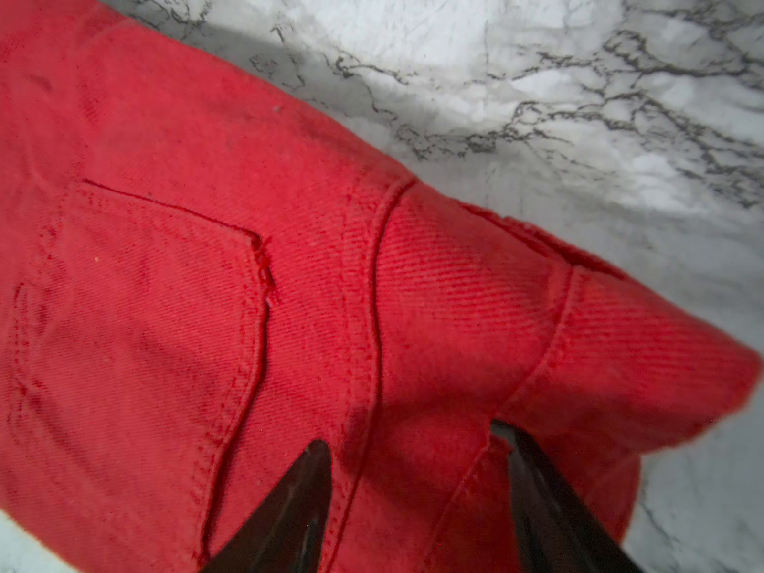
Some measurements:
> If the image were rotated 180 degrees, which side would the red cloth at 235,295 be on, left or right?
right
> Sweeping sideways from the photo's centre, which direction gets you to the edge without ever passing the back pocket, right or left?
right
